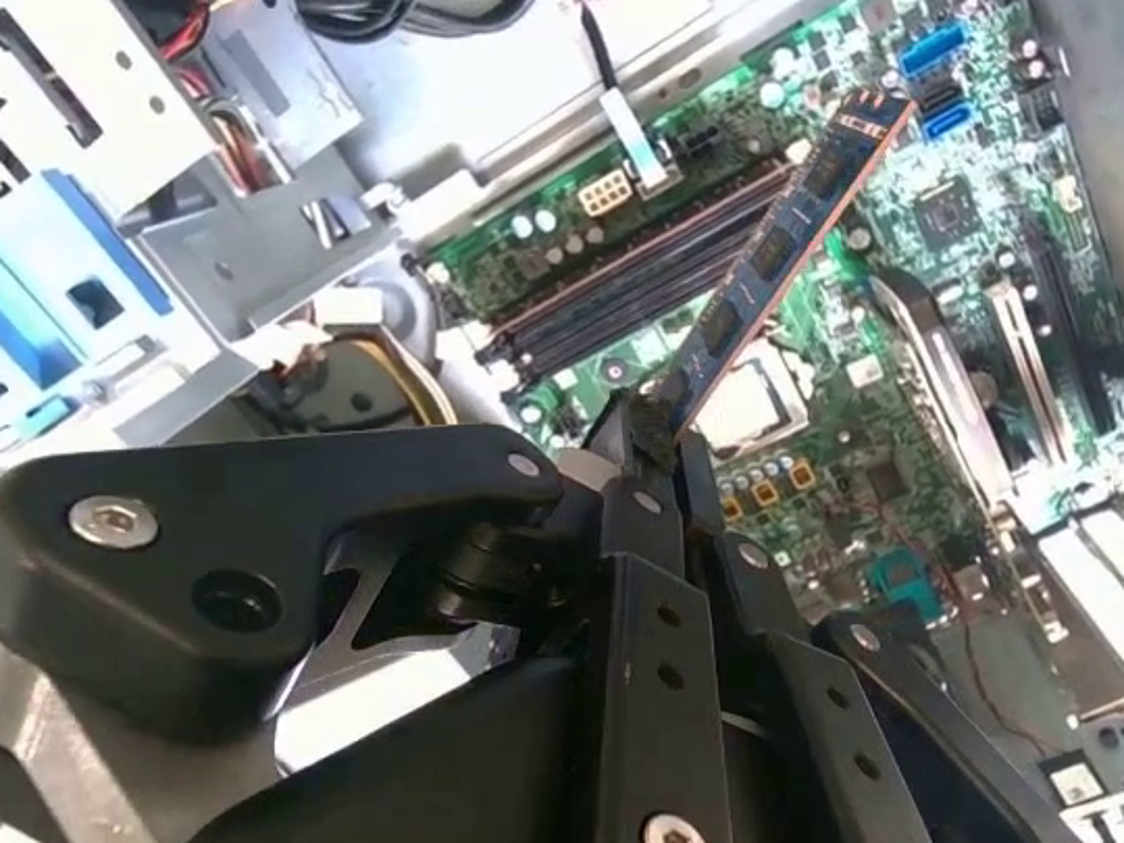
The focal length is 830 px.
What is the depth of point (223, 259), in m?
0.23
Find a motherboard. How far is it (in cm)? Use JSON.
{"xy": [937, 396], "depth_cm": 28.2}
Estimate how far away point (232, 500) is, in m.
0.08
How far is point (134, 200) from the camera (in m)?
0.19
